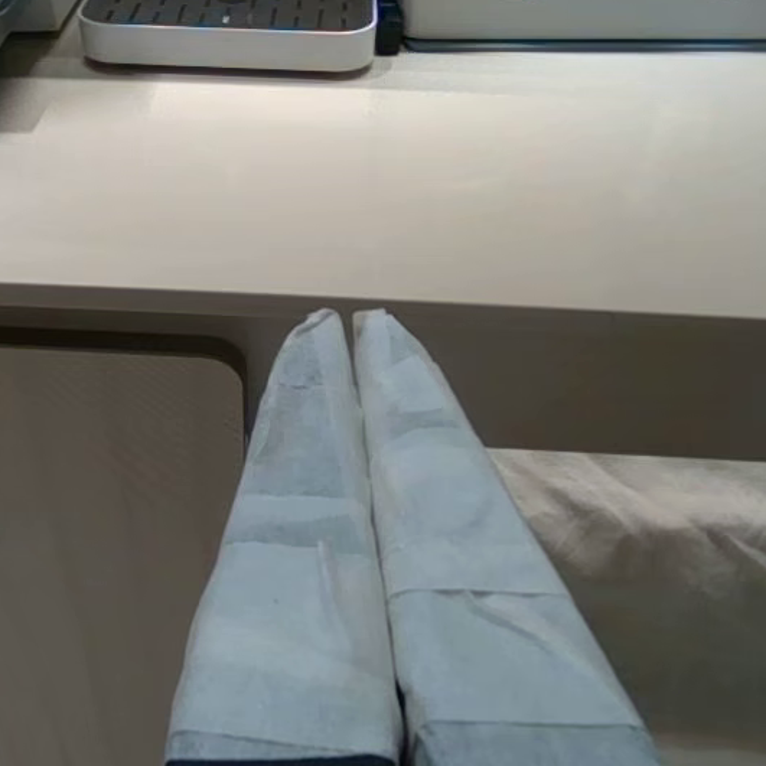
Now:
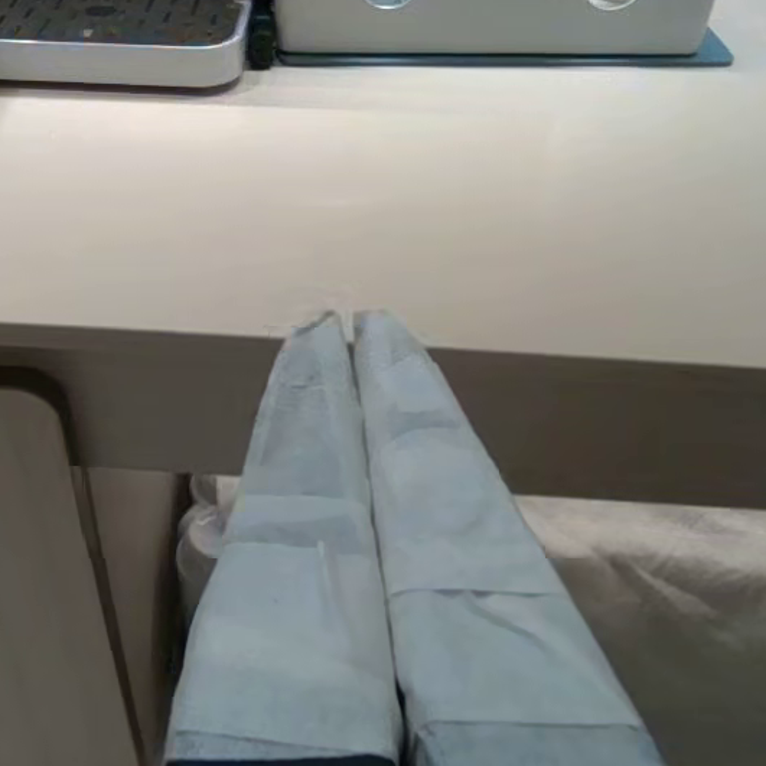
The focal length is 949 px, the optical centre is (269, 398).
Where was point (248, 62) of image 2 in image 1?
[377, 48]
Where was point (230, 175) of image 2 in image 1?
[383, 154]
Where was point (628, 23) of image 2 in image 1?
[740, 10]
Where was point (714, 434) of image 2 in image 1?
out of view
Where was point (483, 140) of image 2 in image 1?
[618, 120]
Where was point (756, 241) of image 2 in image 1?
out of view
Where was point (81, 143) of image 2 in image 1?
[231, 124]
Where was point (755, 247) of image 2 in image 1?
out of view
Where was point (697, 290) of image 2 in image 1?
out of view
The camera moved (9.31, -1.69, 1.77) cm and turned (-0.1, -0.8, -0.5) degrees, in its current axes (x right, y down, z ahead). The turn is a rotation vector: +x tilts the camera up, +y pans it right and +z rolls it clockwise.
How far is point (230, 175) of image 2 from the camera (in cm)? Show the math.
Match in image 1: (383, 154)
Lens distortion: small
With the camera's turn undone = (383, 154) rotated by (0.1, 0.8, 0.5) degrees = (399, 153)
Shift in x = 399 - 230 = 169 px
Pixels from centre = 399 - 269 = 130 px
Depth = (focal length * move right - pixels from centre * move ahead) / shift = (949 * 9.31 - 130 * 1.77) / 169 = (8835.19 - 230.1) / 169 = 8605.09 / 169 = 50.9 cm
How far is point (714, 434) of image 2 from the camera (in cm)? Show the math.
Match in image 1: out of view, so can't triangulate
Depth by eye ≈ 42.7 cm
